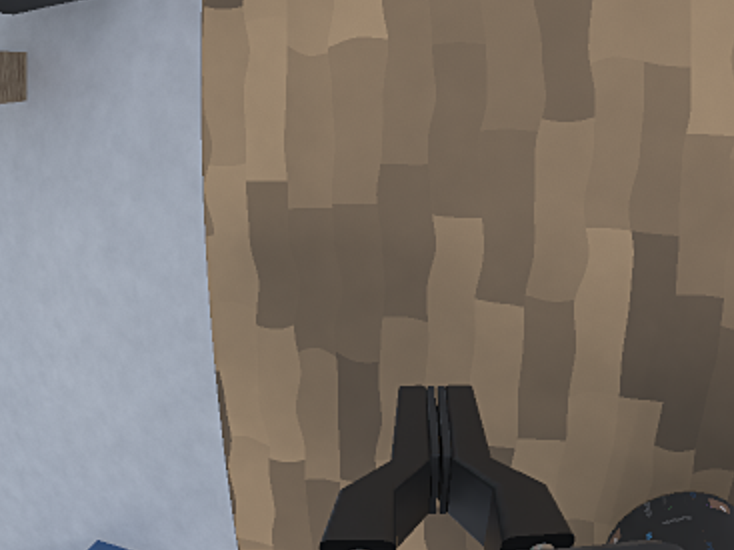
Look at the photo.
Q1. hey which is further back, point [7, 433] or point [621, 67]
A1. point [7, 433]

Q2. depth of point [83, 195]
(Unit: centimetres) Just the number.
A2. 138

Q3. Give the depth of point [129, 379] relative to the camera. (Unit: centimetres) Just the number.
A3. 147

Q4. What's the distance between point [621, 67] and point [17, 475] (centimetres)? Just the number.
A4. 203

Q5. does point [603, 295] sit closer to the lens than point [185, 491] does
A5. Yes.

